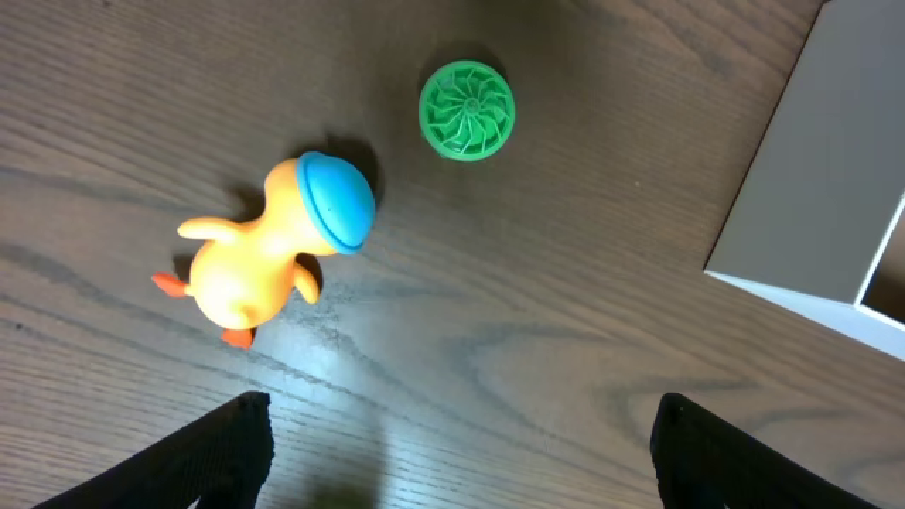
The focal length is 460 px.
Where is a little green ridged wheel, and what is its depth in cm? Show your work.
Location: (467, 109)
Edges: (467, 60), (467, 160)
Span in pixels = 160 - 60 = 100 px
True span: about 5.2 cm
Distance from the camera = focal length * true span / span in pixels = 460 * 5.2 / 100 = 23.9 cm
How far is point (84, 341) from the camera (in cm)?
25.2
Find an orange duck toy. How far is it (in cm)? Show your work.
Location: (255, 269)
Edges: (195, 299), (366, 183)
Span in pixels = sqrt((366 - 195)^2 + (299 - 183)^2) = 207 px
True span: about 9.9 cm
Distance from the camera = focal length * true span / span in pixels = 460 * 9.9 / 207 = 22.0 cm
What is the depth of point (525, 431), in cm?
29.7
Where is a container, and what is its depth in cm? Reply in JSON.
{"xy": [829, 168], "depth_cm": 21.4}
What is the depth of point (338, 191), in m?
0.217
